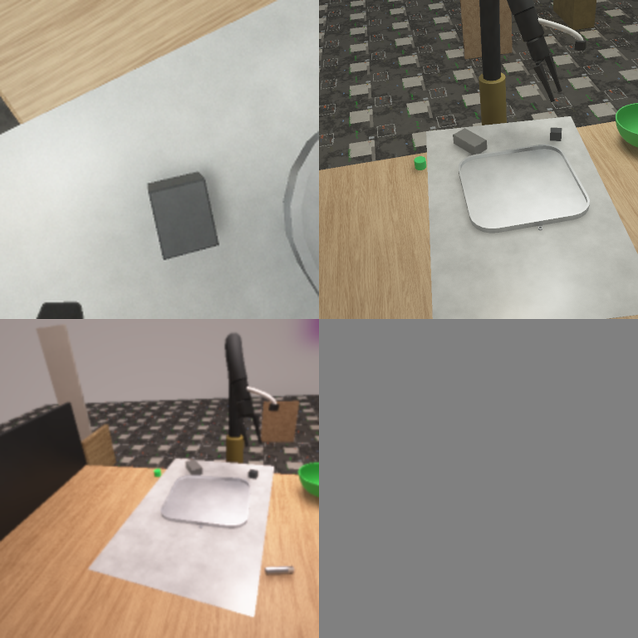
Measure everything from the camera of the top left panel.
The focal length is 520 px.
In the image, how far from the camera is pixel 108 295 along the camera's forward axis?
0.877 ft

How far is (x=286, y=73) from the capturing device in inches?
10.25

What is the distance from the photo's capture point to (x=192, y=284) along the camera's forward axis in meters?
0.268

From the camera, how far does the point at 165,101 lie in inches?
10.23

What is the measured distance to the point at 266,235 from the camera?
0.267 meters

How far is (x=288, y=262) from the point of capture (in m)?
0.269

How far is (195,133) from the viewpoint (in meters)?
0.262

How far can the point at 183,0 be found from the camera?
256mm

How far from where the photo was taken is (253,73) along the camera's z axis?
260mm
